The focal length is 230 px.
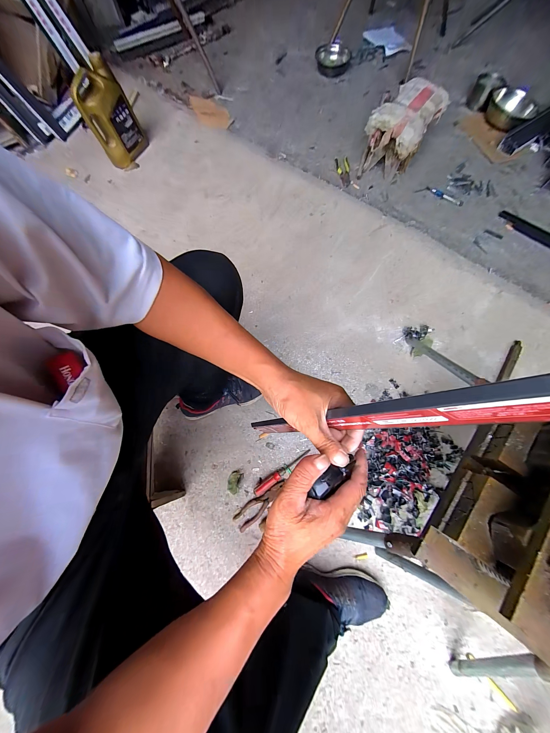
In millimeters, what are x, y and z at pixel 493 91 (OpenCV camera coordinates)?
(1102, -1387, 1180)

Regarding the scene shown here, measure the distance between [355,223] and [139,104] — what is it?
131.1 cm

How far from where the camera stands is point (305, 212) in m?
0.98

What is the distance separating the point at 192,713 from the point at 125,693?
63 mm

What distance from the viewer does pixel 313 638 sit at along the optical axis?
0.43m

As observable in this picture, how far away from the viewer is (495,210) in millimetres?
1033

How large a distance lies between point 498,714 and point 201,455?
0.95 m

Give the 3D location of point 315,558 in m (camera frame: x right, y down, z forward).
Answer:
(0.114, 0.538, 0.653)

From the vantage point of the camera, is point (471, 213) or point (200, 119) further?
point (200, 119)

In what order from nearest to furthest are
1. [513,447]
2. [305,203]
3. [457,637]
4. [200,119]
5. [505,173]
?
1. [513,447]
2. [457,637]
3. [305,203]
4. [505,173]
5. [200,119]

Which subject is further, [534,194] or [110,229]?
[534,194]

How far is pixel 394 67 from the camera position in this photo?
4.482 ft

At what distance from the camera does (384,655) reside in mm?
588

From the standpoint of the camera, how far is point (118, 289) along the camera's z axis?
24.4 cm

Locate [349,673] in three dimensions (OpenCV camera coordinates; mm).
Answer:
(185, 761, 579)

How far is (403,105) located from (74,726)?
1.67 meters

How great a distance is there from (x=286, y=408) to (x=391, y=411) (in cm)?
11.4

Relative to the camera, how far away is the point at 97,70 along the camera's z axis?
0.90 metres

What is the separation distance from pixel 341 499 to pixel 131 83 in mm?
2254

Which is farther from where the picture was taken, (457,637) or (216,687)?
(457,637)

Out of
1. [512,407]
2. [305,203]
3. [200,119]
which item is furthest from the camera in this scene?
[200,119]

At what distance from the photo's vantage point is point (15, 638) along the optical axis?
28.2cm

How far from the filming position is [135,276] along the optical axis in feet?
0.82
